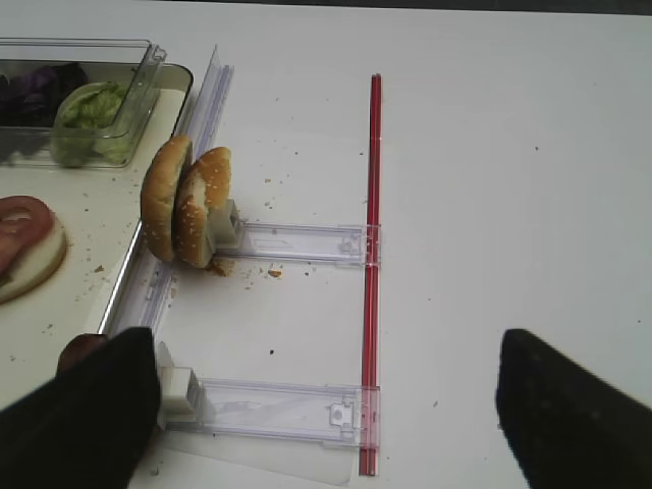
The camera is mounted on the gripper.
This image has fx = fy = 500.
Is the distance from the camera to the spot at pixel 383,96 smaller than the distance from the camera to the spot at pixel 148,264? Return a boolean.

false

Distance from camera to the spot at pixel 367,48 minus distance to the spot at pixel 404,305: what is it in inches?

7.9 inches

If you measured straight from the spot at pixel 367,48 to the spot at pixel 148,264 with a ruler, what would you get in inches?

13.8 inches

Estimate the distance that separates the spot at pixel 143,242 and the spot at pixel 56,404. In inches, please.

13.4 inches

